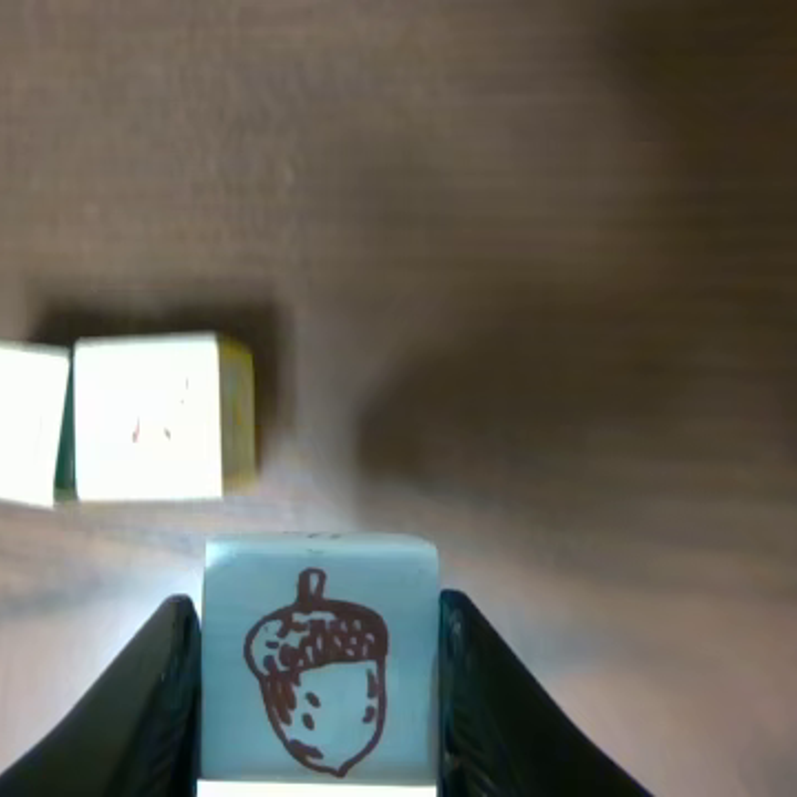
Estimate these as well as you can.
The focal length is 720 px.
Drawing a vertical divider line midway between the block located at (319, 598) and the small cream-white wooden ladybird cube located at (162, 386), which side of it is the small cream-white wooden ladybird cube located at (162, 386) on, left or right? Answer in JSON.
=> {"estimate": "left"}
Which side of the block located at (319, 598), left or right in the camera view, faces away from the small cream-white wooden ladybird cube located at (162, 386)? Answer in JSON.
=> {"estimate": "right"}
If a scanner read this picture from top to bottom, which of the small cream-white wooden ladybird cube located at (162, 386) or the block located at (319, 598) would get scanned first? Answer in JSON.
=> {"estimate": "the small cream-white wooden ladybird cube"}
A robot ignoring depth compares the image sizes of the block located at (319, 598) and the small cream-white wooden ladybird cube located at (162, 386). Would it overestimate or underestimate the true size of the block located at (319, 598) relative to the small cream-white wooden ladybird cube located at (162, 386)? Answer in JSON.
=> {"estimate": "overestimate"}
